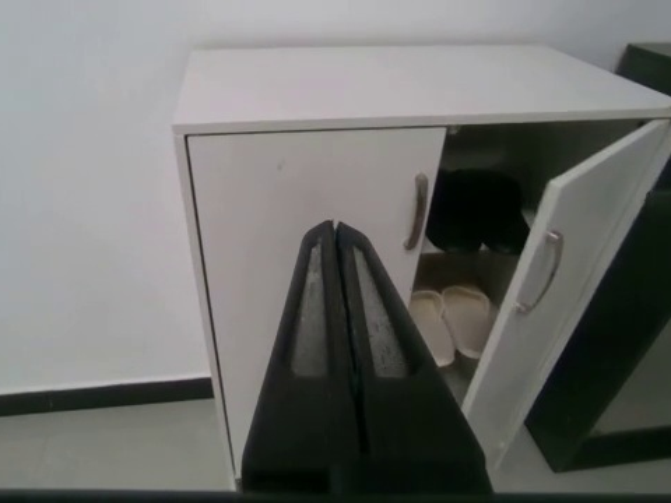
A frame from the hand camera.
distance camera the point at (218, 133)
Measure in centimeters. about 41.0 centimetres
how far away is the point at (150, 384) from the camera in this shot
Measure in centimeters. about 100.1 centimetres
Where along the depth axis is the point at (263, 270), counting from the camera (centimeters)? about 50.7 centimetres
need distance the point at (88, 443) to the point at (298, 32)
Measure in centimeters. about 93.7 centimetres
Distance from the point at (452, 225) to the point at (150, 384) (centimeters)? about 74.9 centimetres
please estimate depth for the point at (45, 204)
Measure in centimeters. about 71.8 centimetres
